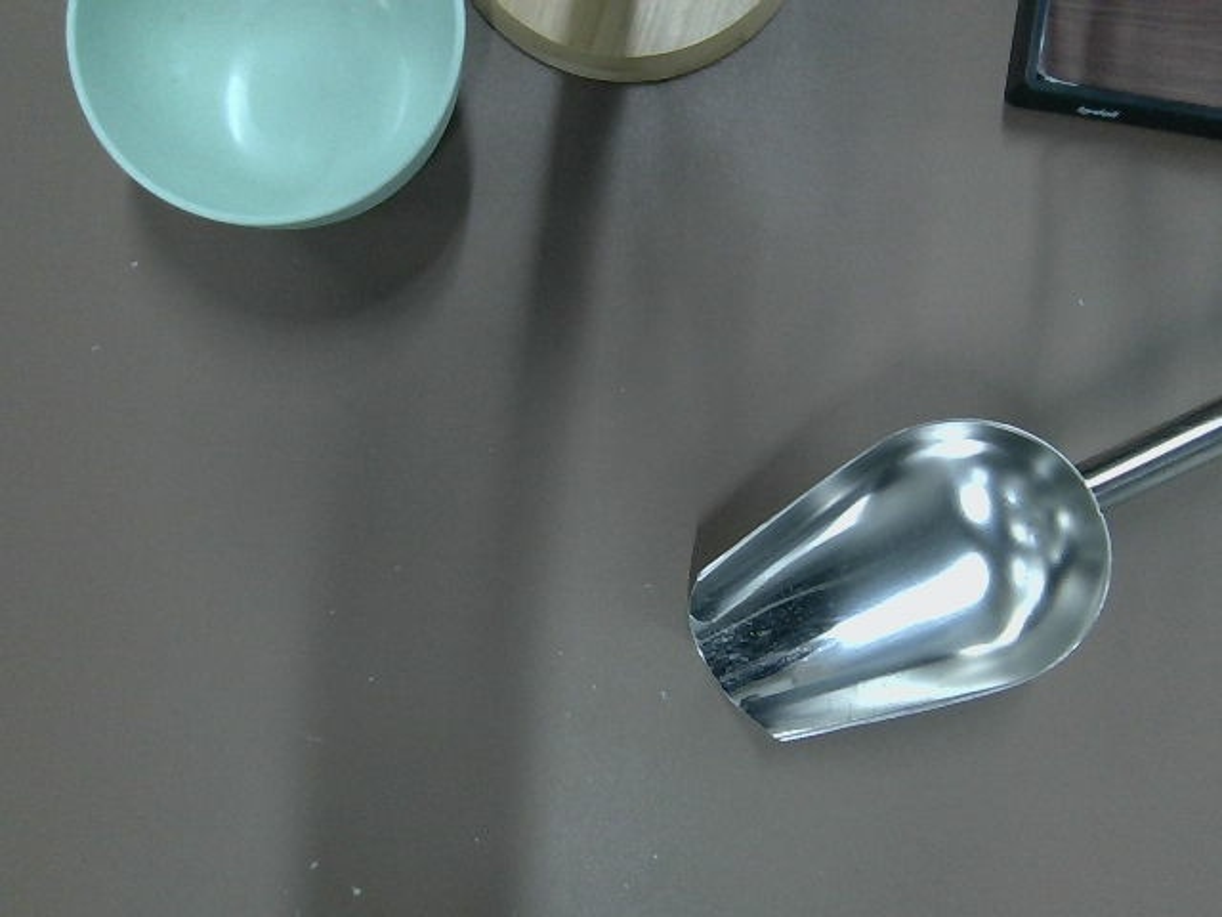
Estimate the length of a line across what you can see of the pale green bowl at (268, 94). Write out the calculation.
Real span ≈ 12.4 cm
Edge pixels: (84, 114), (451, 114)
Span in the image = 451 - 84 = 367 px
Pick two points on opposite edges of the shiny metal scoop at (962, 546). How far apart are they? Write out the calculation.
Real span ≈ 10.0 cm
Edge pixels: (934, 424), (996, 690)
Span in the image = √((996 - 934)² + (690 - 424)²) = 273 px
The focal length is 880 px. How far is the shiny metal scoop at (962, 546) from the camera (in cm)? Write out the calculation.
Depth = focal length × real span / span in the image = 880 × 10.0 / 273 = 32.2 cm
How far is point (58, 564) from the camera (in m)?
0.35
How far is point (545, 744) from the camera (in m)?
0.35
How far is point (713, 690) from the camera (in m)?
0.35
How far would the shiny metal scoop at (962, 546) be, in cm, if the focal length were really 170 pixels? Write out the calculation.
Depth = focal length × real span / span in the image = 170 × 10.0 / 273 = 6.2 cm
